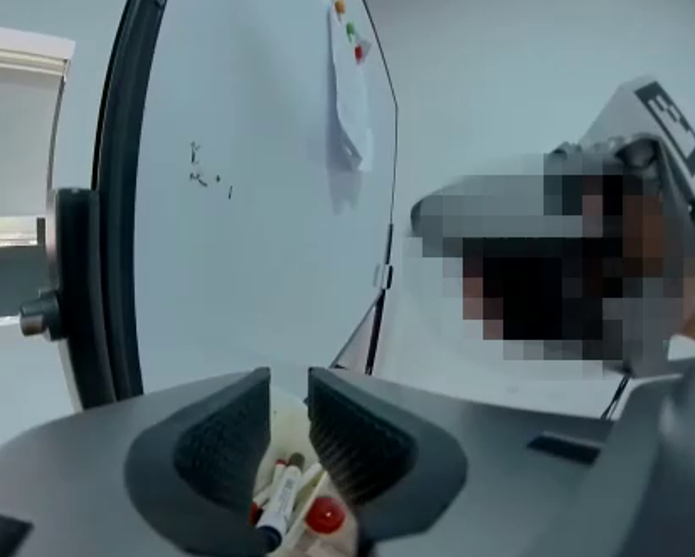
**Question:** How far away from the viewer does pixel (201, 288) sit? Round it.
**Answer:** 15 cm

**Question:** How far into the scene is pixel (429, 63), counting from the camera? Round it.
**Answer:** 122 cm

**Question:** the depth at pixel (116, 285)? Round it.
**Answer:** 9 cm

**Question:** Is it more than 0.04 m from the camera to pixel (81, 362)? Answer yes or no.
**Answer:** yes

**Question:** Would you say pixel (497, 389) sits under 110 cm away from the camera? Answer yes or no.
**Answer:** no

